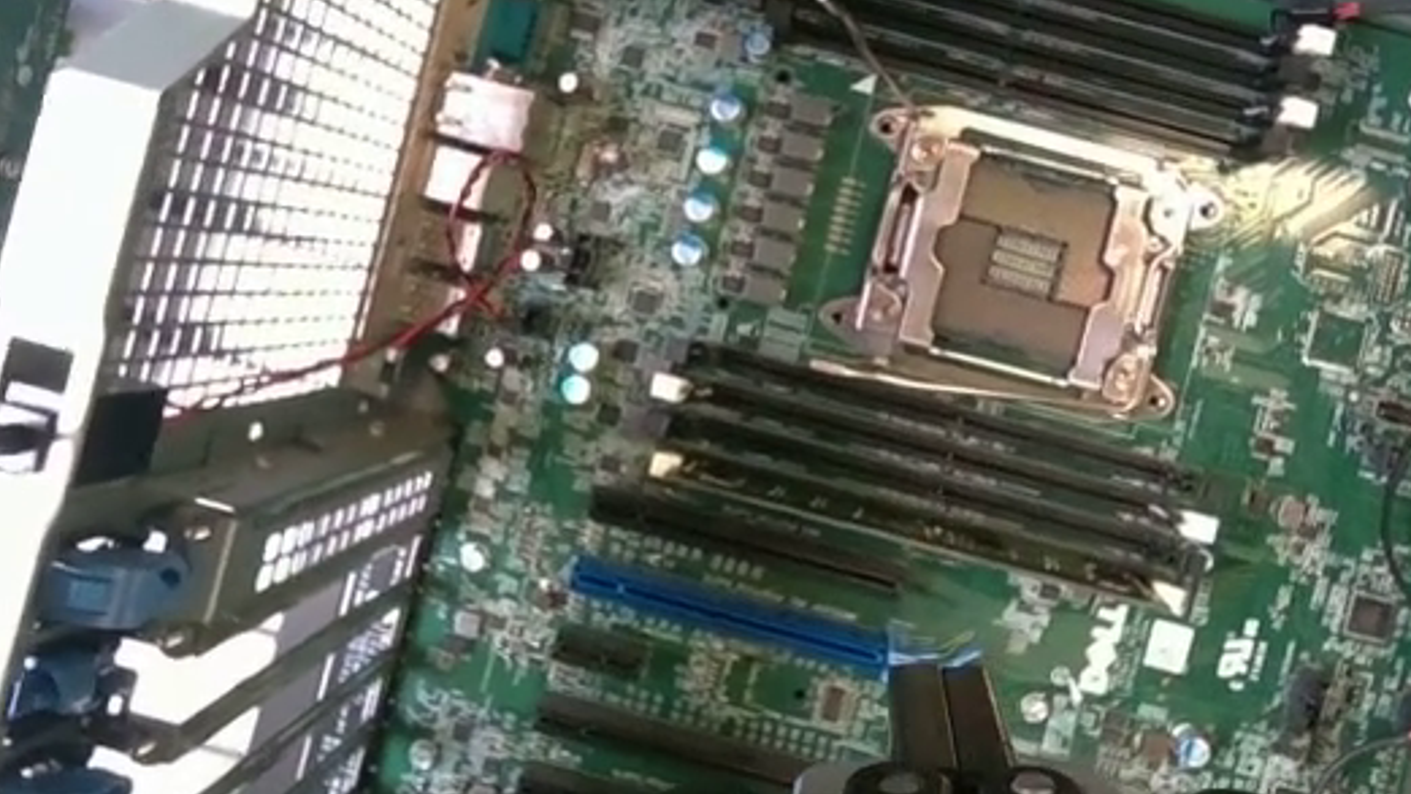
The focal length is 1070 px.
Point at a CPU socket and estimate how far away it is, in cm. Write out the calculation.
Pixel: (1027, 242)
Opposite edges: (878, 230), (1166, 298)
Apparent size = √((1166 - 878)² + (298 - 230)²) = 296 px
True size ≈ 8.2 cm
Distance from the camera = focal length · true size / apparent size = 1070 · 8.2 / 296 = 29.6 cm
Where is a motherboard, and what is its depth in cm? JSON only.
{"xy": [992, 296], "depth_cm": 30.0}
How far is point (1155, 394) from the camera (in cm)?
30.0
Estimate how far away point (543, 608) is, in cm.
30.0
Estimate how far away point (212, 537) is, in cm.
19.5
